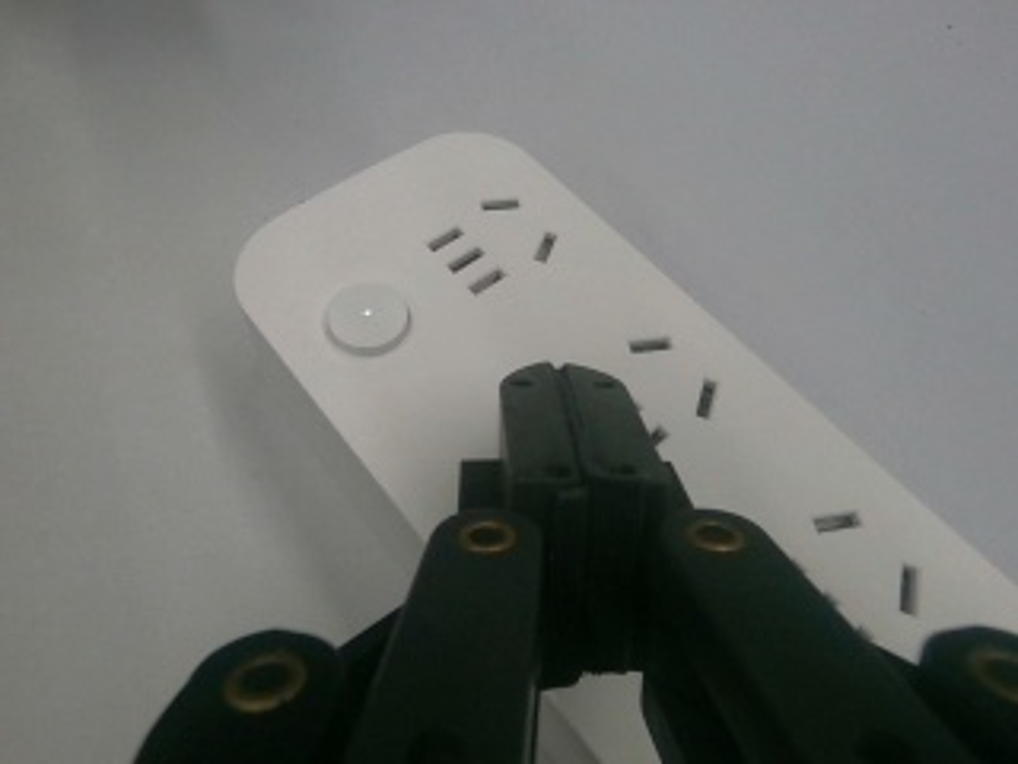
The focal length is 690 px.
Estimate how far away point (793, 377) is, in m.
0.162
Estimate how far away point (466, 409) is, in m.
0.119
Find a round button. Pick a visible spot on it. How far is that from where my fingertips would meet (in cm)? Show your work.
Where the fingertips would meet: at (534, 422), depth ≈ 11.2 cm
Round button: at (370, 310), depth ≈ 12.6 cm
Forward = object depth − fingertip depth = 12.6 − 11.2 = 1.4 cm
Right of the fingertips ≈ -2.9 cm
Down from the fingertips ≈ -1.9 cm
Total distance = √(forward² + right² + down²) = √(1.4² + (-2.9)² + (-1.9)²) = 3.7 cm
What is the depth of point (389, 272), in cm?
13.2
